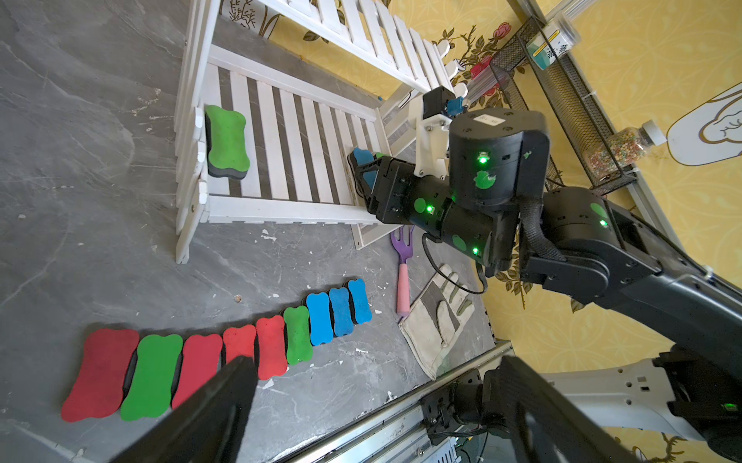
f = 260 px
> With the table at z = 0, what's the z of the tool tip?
The drop is 30.9 cm.
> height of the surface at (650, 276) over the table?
Its height is 37.7 cm.
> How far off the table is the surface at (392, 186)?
Its height is 23.0 cm.
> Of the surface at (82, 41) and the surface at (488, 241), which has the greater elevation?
It's the surface at (488, 241).
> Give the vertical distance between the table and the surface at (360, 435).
Its height is 0.0 cm.
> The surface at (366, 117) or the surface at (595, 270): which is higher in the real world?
The surface at (595, 270) is higher.
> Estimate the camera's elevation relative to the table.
The camera is at 39.4 cm.
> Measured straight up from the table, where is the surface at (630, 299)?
Its height is 35.9 cm.
